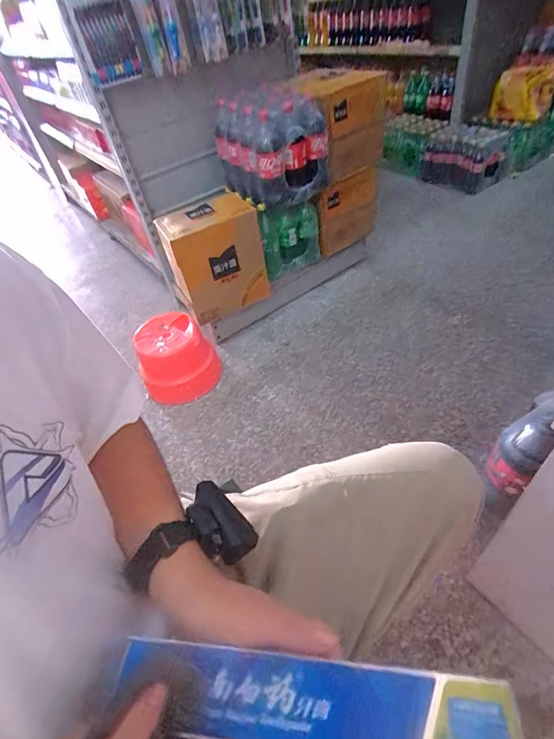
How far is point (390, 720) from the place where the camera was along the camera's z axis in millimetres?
215

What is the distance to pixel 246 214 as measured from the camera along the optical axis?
3.961ft

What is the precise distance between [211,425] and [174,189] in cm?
88.9

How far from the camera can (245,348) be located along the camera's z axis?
146.3 cm

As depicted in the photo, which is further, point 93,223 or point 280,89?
point 93,223

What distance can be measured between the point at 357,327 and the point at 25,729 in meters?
1.388

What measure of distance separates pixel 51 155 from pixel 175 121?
119.5cm

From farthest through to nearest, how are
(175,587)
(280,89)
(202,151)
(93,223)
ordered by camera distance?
(93,223) → (202,151) → (280,89) → (175,587)

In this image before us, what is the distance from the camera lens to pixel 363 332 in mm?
1458

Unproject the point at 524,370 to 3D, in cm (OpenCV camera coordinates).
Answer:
(83.4, 0.5, 129.6)

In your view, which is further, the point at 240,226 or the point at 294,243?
the point at 294,243

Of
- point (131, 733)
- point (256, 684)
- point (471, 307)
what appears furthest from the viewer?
point (471, 307)

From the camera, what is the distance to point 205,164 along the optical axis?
1.289 m

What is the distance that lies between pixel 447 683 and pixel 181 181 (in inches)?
59.76

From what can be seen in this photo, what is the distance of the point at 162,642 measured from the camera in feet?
0.809

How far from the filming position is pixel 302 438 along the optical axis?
3.928ft

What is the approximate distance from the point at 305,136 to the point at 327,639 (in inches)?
47.16

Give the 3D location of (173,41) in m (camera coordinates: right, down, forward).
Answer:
(-0.246, -0.778, 0.915)

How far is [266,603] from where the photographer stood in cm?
26.9

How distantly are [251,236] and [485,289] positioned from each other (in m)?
1.062

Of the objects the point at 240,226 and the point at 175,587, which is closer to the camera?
the point at 175,587

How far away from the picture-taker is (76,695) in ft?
0.769

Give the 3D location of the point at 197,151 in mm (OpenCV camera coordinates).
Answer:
(-263, -725, 1282)
